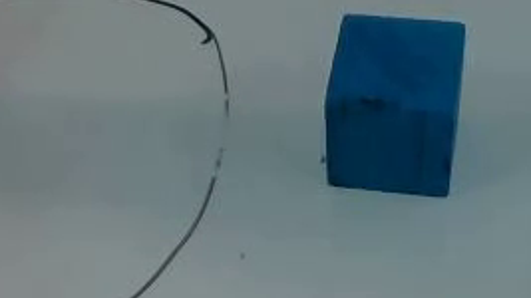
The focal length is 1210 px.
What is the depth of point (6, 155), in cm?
50.1
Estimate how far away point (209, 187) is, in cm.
48.4
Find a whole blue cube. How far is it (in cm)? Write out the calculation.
Position in the image: (392, 106)
Opposite edges: (383, 189), (400, 19)
Apparent span = sqrt((400 - 383)^2 + (189 - 19)^2) = 171 px
True span ≈ 6.6 cm
Depth = focal length * true span / apparent span = 1210 * 6.6 / 171 = 46.7 cm
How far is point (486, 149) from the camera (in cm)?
49.3
